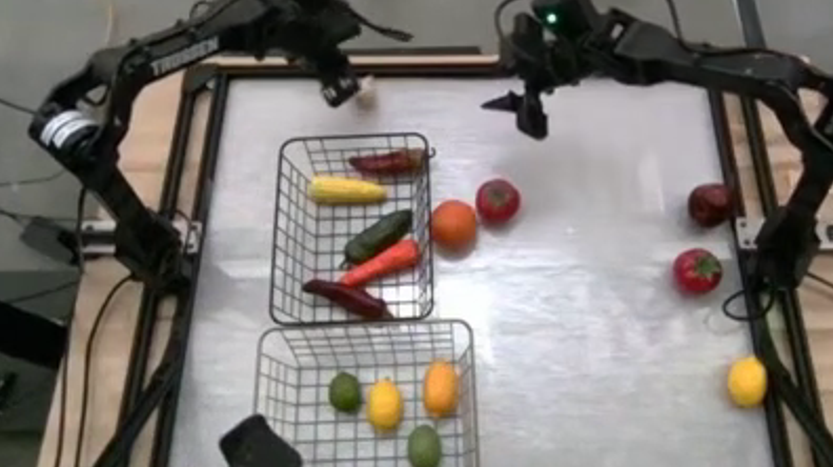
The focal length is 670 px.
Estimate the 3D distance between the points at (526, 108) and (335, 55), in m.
0.298
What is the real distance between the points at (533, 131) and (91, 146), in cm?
52.8
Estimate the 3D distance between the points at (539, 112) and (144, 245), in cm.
56.0
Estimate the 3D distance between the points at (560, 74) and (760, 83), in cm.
26.5
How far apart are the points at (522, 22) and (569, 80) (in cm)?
11.6
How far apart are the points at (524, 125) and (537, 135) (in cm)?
3.3
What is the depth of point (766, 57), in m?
0.727
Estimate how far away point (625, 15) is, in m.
0.850
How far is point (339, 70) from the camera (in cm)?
97.0
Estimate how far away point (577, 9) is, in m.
0.832
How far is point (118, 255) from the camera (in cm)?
95.9
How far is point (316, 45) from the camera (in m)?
0.949
